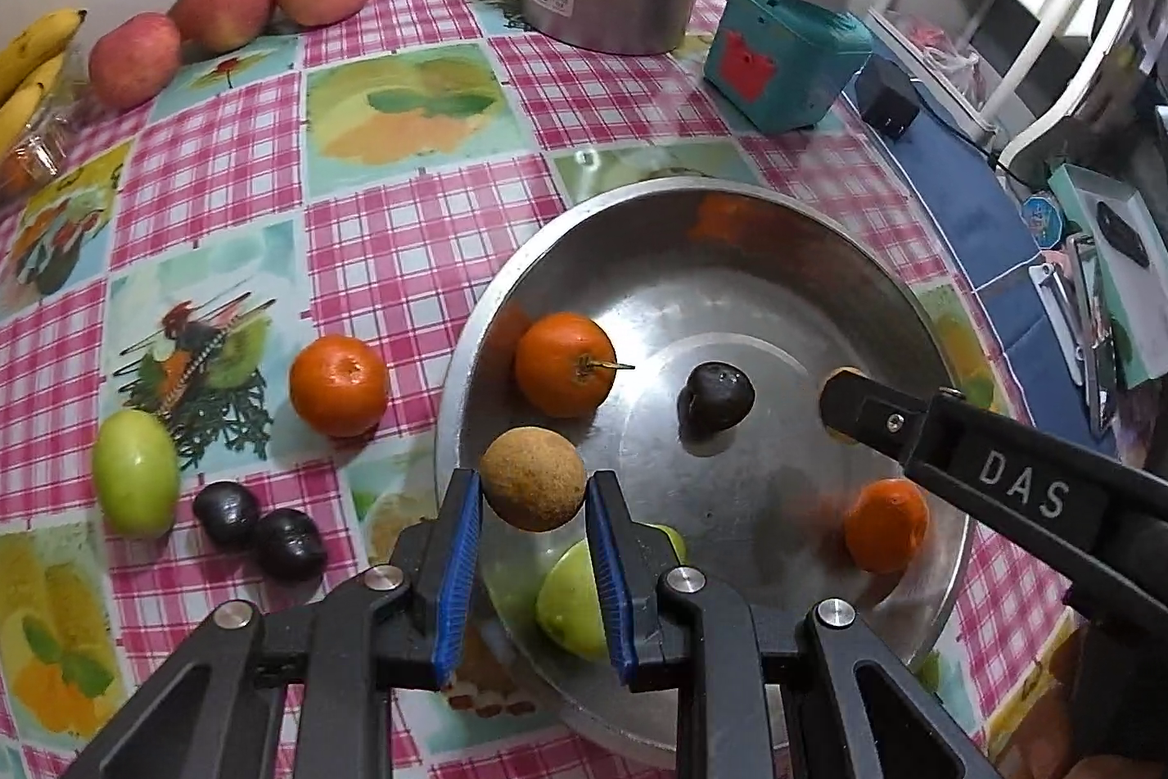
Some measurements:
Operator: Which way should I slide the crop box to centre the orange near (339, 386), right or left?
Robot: left
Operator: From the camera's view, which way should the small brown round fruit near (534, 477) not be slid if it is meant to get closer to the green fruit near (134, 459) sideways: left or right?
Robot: right
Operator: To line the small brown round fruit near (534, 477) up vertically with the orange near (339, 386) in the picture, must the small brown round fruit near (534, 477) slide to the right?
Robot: no
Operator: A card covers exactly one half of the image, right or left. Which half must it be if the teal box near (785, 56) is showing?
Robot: left
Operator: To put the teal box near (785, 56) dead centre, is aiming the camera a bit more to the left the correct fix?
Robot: no
